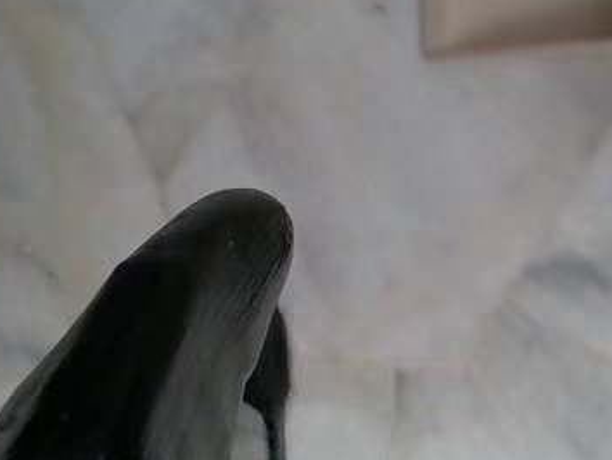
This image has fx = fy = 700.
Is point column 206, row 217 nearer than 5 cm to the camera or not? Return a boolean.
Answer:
False
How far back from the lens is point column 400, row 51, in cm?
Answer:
The camera is 66.4 cm from point column 400, row 51.
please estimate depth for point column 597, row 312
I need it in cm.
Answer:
The camera is 68.7 cm from point column 597, row 312.
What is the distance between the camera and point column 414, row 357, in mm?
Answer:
I'd say 693 mm.
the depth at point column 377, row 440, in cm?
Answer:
Approximately 70.1 cm.
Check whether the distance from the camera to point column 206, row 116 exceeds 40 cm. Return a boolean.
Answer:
True
